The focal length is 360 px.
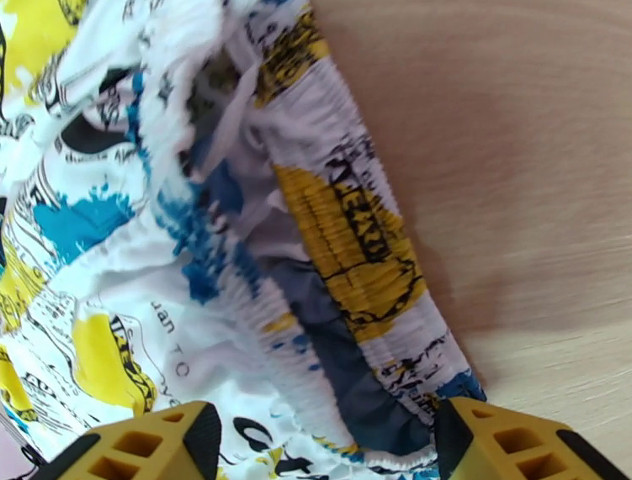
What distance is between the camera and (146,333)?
12.2cm

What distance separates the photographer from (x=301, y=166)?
0.096 metres

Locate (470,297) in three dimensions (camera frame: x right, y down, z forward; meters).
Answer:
(0.050, 0.018, 0.106)

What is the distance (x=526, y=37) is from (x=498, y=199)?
0.053m

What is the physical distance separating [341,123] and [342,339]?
0.207 ft

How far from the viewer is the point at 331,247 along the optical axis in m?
0.100

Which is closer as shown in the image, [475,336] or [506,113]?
[506,113]

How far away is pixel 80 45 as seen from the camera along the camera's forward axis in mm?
91

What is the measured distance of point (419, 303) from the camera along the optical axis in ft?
0.331

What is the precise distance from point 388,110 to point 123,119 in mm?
83

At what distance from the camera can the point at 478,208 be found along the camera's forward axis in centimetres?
9.8

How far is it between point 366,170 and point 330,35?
0.143 feet

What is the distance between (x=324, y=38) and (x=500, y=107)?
5.6cm

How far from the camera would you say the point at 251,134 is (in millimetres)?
96

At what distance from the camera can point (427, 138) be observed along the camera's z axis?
96mm

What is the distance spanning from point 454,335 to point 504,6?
0.361ft

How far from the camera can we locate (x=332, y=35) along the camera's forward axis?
9.3cm

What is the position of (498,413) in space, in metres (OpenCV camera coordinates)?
(0.046, 0.044, 0.072)

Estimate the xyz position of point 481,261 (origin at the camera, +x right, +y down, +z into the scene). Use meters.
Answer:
(0.052, 0.007, 0.102)

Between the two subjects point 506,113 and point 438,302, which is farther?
point 438,302
